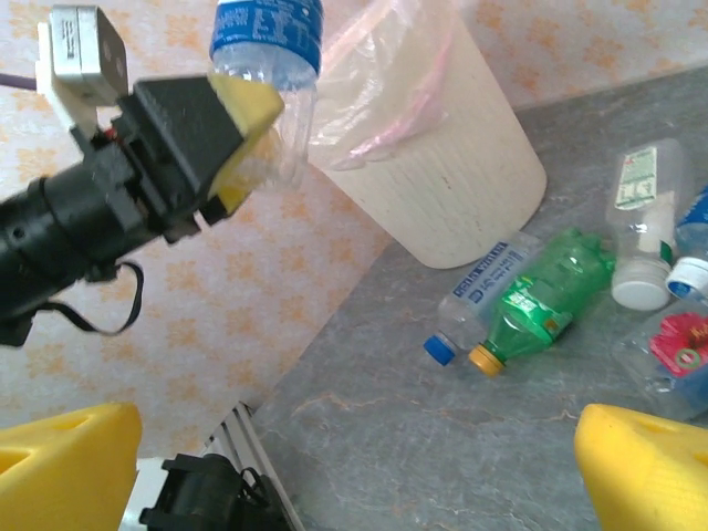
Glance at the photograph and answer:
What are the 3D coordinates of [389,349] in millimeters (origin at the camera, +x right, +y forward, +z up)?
(41, 566, -114)

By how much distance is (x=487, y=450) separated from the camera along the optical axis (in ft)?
1.23

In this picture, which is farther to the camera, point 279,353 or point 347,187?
point 279,353

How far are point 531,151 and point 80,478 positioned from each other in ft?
1.91

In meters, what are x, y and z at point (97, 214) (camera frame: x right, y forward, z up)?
(-0.135, 0.223, 0.025)

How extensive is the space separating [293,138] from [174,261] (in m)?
0.50

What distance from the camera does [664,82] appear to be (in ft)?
1.78

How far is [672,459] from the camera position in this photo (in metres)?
0.07

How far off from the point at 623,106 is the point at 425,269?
33.9cm

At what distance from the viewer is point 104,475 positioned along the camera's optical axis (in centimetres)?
8.1

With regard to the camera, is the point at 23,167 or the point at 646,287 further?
the point at 23,167

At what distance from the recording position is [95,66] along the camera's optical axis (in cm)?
22.6

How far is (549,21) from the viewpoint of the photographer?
0.64m

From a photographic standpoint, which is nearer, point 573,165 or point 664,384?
point 664,384

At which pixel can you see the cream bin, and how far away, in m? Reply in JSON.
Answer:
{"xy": [443, 166], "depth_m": 0.479}

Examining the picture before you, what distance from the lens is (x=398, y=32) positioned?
397 mm

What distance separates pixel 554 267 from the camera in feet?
1.26

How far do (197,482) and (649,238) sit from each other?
1.497 ft
